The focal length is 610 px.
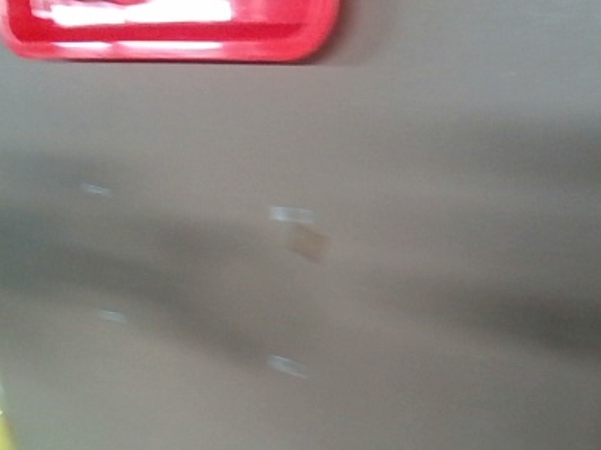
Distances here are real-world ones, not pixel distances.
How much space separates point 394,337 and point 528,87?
0.643 feet

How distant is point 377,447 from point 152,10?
393 mm

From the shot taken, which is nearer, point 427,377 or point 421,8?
point 421,8

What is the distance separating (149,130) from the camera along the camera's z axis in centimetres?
52.2

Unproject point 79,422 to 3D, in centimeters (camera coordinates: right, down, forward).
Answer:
(-25.4, 22.7, 67.5)

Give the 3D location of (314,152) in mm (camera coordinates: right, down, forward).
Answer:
(10, -52, 448)

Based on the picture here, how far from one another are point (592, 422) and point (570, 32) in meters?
0.243

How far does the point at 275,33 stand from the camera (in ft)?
1.378

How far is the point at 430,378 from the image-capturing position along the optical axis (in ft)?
1.450

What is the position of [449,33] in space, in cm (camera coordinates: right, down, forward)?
(9.1, -11.7, 38.3)

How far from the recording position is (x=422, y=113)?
1.319 feet

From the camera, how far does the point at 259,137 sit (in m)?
0.469

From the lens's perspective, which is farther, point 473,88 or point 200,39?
point 200,39

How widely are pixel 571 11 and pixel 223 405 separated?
0.418 meters

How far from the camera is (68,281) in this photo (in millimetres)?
625

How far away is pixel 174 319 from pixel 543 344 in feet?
1.055

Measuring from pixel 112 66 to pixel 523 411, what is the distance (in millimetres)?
426

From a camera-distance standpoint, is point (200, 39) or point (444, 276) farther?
point (200, 39)

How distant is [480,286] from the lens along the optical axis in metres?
0.407

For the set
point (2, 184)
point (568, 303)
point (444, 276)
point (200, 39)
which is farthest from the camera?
point (2, 184)

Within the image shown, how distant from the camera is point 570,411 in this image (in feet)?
1.296

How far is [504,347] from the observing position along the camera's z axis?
0.408m

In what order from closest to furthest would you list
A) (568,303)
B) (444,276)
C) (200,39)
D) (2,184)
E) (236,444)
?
(568,303), (444,276), (200,39), (236,444), (2,184)
